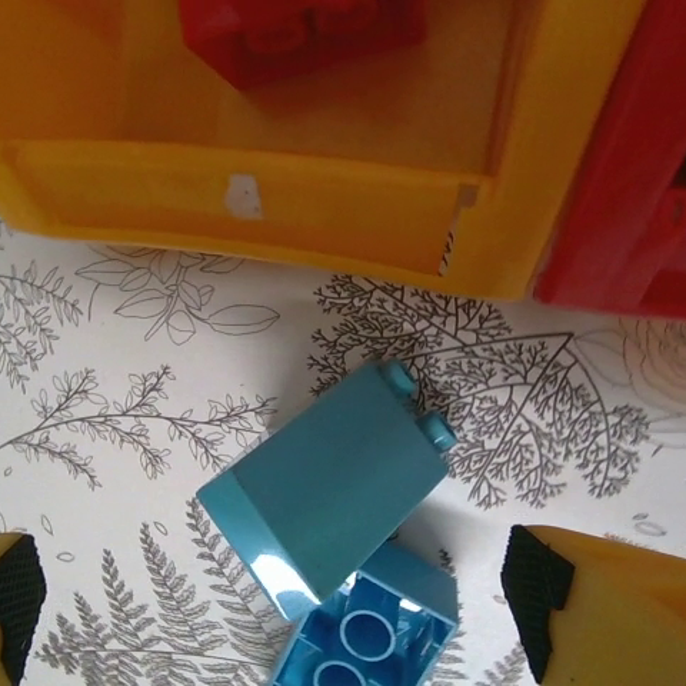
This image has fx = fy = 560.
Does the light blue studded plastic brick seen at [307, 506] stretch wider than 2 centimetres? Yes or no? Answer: Yes.
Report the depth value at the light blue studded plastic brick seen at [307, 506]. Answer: 11.1 centimetres.
